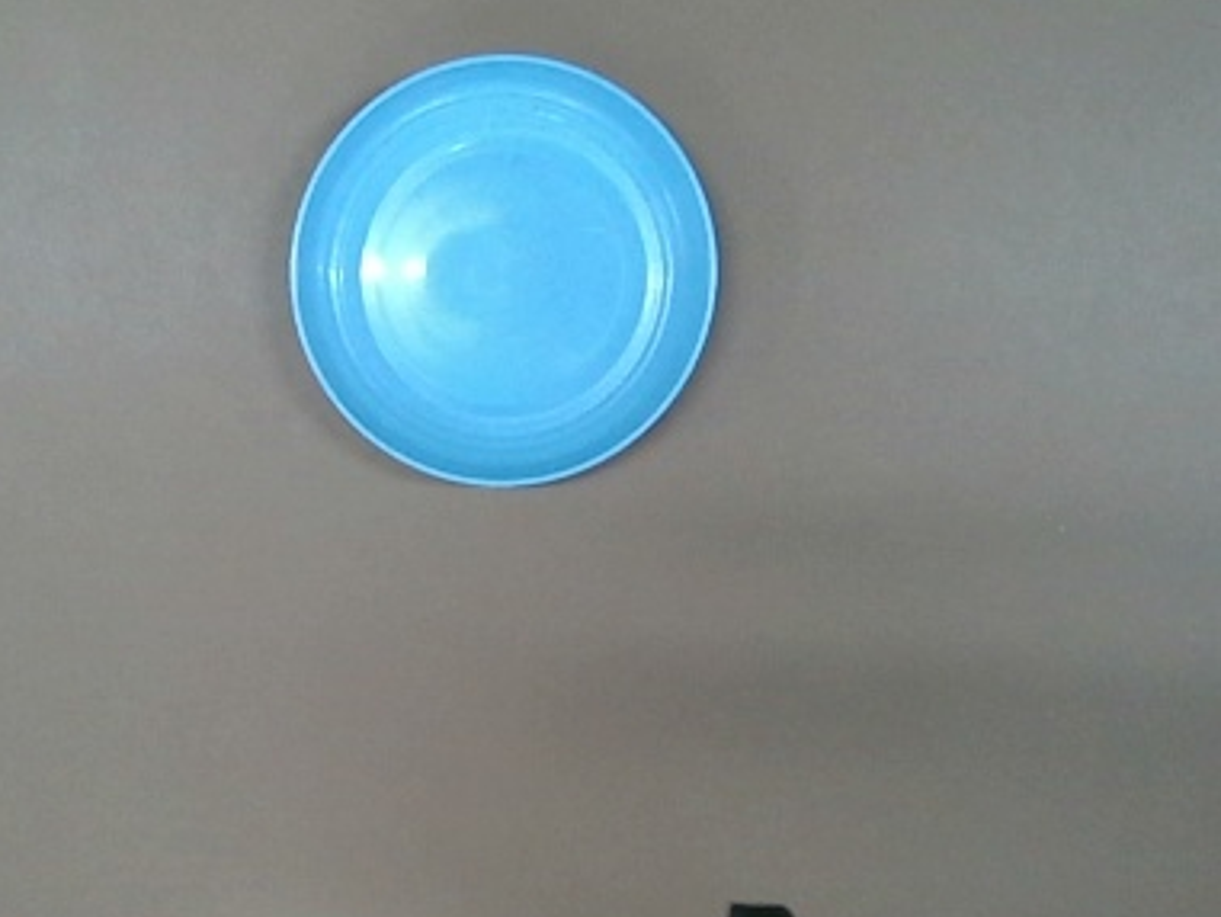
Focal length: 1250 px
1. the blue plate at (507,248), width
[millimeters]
200 millimeters
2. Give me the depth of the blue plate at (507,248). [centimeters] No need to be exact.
60 centimeters
